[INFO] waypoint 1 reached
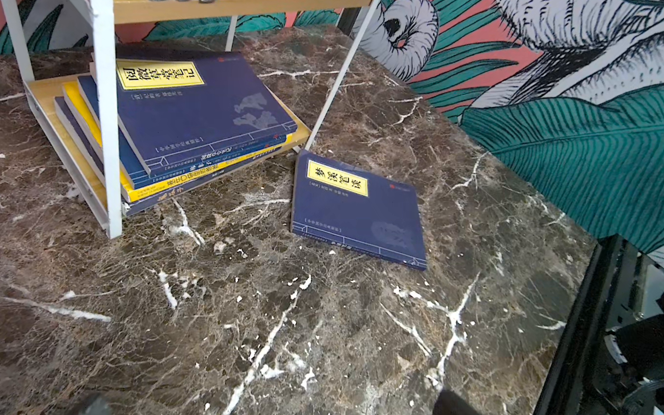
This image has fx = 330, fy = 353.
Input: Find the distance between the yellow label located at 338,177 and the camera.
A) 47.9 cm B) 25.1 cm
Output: A
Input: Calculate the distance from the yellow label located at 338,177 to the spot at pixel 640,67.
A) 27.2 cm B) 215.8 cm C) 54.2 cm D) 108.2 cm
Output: C
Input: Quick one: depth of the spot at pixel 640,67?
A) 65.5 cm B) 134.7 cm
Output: A
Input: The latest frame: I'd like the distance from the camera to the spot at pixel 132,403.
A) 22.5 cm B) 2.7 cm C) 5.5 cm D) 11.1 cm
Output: A
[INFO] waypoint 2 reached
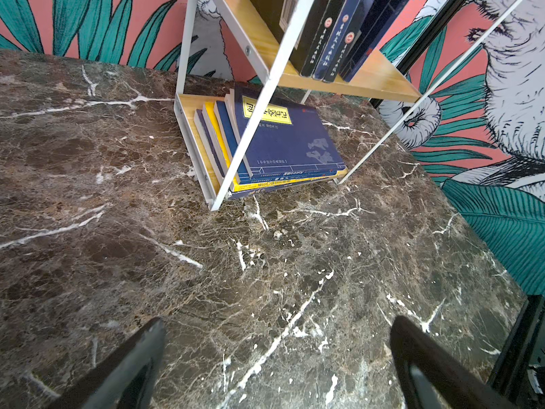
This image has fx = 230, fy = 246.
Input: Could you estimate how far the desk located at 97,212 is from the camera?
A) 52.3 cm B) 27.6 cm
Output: B
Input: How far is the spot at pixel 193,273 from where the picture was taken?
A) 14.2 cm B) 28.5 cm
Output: B
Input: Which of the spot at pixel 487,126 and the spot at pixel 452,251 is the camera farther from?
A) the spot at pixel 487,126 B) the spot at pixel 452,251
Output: A
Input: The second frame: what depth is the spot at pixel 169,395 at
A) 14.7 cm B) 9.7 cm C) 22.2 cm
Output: C
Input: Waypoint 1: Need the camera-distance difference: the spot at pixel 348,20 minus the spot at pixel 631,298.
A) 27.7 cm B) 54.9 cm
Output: A
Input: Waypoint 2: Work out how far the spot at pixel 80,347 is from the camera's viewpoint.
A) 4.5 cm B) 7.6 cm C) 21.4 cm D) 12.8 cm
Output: C
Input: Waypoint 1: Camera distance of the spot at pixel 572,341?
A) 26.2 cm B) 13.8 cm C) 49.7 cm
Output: C
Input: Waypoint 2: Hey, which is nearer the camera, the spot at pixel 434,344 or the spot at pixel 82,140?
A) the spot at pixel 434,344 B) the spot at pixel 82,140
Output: A
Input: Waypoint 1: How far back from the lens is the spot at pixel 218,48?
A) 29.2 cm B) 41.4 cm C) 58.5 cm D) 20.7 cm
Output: C
